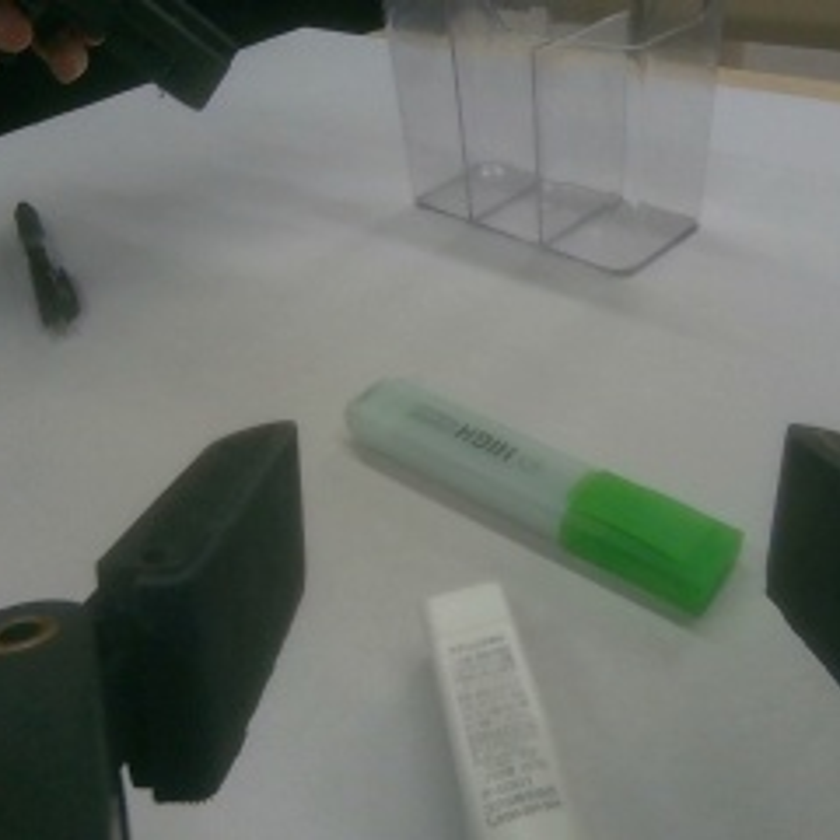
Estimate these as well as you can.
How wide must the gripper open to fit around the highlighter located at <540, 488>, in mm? 22
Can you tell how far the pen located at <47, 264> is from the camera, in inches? 13.5
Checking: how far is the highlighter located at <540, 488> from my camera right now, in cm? 20.0
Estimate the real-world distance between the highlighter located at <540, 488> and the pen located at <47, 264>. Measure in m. 0.269
